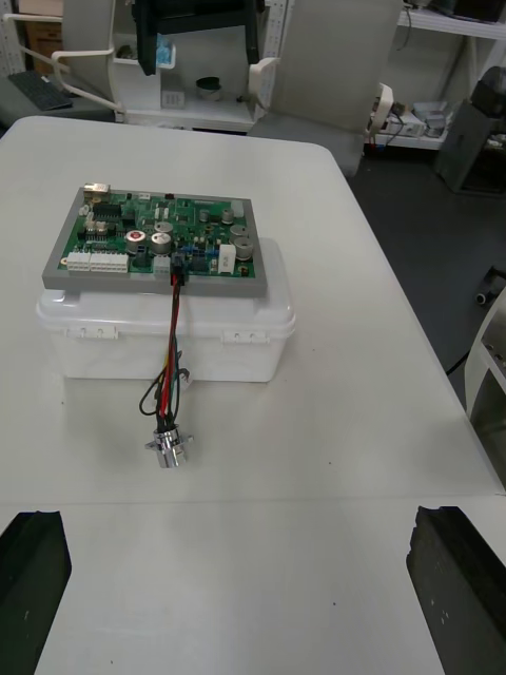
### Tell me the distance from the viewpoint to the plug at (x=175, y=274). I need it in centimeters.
Looks like 35.9 centimeters.

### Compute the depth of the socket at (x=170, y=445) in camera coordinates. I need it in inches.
It's roughly 13.4 inches from the lens.

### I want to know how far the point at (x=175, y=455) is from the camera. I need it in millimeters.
Somewhere near 341 millimeters.

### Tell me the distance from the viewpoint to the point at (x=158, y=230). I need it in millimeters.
Around 393 millimeters.

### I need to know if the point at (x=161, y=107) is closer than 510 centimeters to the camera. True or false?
True.

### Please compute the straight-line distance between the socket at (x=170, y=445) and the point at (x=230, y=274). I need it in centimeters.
~15.9 centimeters

